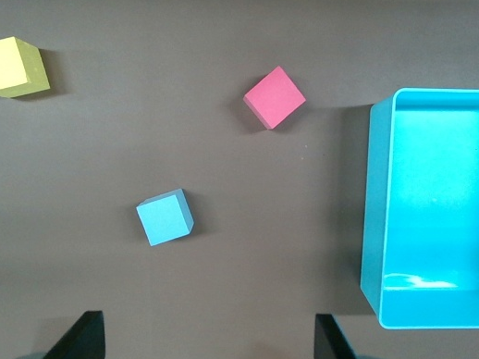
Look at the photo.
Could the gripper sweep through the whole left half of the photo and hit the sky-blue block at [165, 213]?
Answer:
Yes
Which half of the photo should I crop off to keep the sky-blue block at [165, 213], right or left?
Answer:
Right
